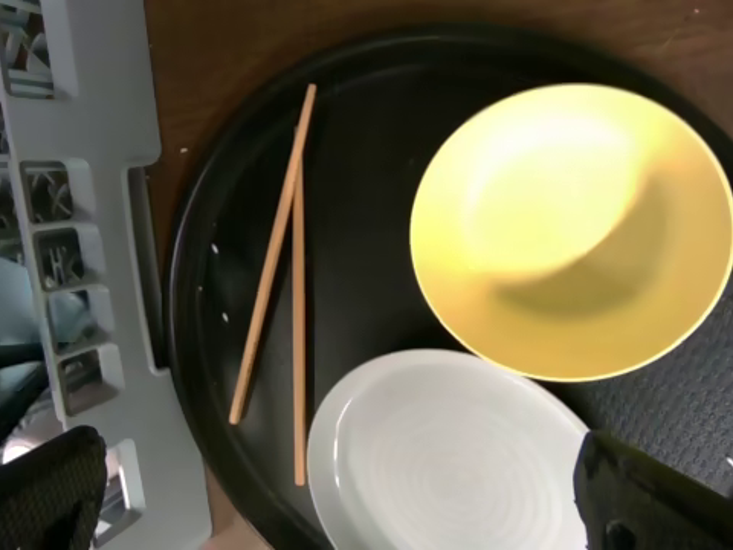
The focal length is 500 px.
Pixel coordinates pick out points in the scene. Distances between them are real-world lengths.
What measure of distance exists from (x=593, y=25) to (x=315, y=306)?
0.678ft

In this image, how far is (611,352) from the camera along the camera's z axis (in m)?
0.215

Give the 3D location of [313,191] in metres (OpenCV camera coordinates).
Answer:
(-0.032, -0.050, 0.296)

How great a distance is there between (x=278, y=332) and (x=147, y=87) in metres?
0.191

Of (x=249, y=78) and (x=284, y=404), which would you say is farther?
(x=284, y=404)

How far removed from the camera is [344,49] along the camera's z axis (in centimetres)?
25.7

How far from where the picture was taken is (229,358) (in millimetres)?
351

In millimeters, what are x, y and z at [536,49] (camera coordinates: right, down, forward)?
(75, -100, 224)

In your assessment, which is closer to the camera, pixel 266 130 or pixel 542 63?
pixel 542 63

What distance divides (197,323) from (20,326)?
111mm

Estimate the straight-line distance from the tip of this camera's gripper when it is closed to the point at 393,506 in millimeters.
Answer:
249

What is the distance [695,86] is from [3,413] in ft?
1.264

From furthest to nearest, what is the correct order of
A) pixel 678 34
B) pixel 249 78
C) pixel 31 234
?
1. pixel 249 78
2. pixel 31 234
3. pixel 678 34

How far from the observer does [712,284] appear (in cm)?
18.9

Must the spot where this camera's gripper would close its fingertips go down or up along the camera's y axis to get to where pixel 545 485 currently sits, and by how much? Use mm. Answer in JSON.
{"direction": "down", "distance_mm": 78}

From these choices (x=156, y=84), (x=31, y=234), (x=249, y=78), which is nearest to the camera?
(x=31, y=234)

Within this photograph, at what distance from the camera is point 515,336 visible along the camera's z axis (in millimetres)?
237

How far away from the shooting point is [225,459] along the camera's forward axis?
364mm

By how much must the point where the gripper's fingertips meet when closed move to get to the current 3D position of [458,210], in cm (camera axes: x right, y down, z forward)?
(5.0, -6.6, 14.6)

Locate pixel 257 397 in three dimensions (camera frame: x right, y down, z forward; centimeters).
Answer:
(-7.8, 8.7, 34.8)

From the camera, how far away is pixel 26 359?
0.281 meters

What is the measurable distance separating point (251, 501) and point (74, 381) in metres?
0.153

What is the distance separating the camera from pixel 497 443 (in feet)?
0.913

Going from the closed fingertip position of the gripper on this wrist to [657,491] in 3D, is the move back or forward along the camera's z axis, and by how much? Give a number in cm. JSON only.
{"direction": "back", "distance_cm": 2.1}

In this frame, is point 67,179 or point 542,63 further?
point 67,179

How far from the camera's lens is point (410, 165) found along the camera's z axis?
26.9 cm

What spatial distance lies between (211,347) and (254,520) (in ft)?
0.425
